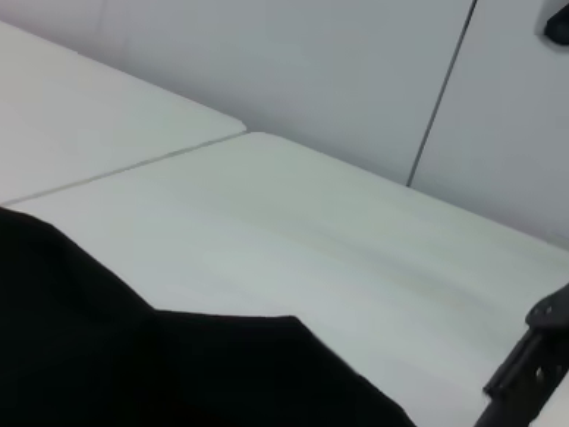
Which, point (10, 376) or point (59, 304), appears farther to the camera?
point (59, 304)

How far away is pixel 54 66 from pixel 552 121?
48.9cm

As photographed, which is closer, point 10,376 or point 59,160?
point 10,376

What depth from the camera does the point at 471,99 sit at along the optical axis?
860mm

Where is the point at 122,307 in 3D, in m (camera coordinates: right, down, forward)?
(-0.085, 0.049, 0.467)

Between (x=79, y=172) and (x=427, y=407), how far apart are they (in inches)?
12.36

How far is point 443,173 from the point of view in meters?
0.888

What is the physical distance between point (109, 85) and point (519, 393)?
0.620 m

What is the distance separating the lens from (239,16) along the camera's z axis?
0.919m

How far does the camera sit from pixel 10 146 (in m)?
0.663

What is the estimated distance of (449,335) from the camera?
23.11 inches

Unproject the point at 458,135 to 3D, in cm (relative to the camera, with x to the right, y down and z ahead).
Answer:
(16.8, -7.6, 87.4)

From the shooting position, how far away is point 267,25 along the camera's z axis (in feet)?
2.987

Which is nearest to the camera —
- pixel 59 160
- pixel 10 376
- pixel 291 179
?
pixel 10 376

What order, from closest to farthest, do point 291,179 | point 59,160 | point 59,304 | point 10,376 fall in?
point 10,376, point 59,304, point 59,160, point 291,179

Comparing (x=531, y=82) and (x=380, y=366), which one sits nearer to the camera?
(x=380, y=366)

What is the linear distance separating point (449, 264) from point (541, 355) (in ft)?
1.054

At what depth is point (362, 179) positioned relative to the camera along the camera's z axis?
861 mm

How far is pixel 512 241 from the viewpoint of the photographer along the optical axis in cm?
81.9

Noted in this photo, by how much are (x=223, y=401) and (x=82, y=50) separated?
686mm

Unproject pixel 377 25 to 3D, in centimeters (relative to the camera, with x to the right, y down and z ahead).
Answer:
(9.0, -18.3, 87.2)

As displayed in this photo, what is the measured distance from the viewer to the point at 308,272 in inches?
24.24

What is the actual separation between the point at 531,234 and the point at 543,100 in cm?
12.9
